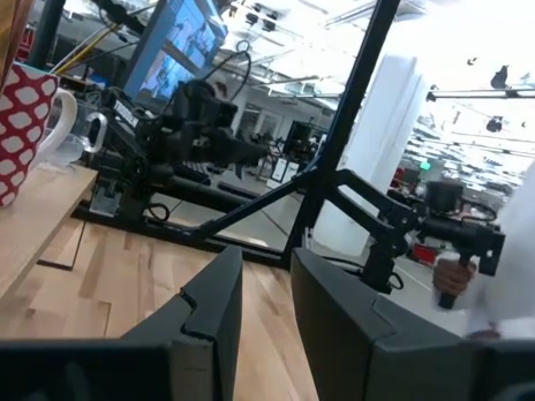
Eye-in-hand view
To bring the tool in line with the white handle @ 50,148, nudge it left.
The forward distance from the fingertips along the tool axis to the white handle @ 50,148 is 23 cm.
